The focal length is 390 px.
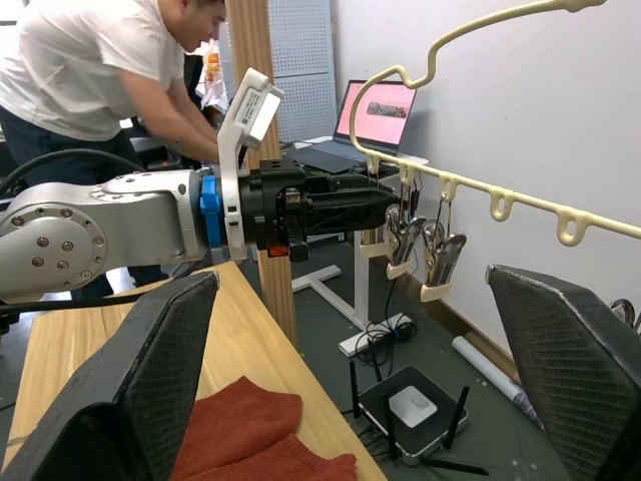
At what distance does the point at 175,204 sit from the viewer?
0.252 m

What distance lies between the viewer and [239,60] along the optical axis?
1.538 feet

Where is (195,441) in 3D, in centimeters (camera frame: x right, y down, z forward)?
(-11.3, 18.3, 35.0)

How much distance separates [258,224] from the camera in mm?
262

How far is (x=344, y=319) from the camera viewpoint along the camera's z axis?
1418 mm

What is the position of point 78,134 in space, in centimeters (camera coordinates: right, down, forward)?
(-60.8, -25.8, 97.0)

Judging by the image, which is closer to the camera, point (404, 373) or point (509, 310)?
point (509, 310)

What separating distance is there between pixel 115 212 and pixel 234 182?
73 millimetres

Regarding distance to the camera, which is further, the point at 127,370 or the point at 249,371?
the point at 249,371

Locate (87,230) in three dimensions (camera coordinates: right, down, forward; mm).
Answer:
(-135, -4, 224)

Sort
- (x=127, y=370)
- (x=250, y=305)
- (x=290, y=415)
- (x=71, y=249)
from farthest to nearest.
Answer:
(x=250, y=305) → (x=290, y=415) → (x=71, y=249) → (x=127, y=370)

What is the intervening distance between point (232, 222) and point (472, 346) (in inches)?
47.21

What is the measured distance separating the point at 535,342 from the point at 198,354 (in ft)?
0.246

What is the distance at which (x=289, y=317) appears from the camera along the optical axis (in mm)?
623

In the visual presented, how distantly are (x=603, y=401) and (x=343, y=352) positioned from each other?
1.250 m

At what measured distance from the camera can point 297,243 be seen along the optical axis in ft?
0.825

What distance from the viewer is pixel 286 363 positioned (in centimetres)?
44.8

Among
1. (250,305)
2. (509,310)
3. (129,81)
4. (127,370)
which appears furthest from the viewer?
(129,81)

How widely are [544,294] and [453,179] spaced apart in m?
0.158

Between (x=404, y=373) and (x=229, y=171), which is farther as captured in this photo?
(x=404, y=373)

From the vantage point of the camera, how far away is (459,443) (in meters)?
1.011

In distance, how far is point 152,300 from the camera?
0.261 feet

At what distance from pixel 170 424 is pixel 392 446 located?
1.010 m
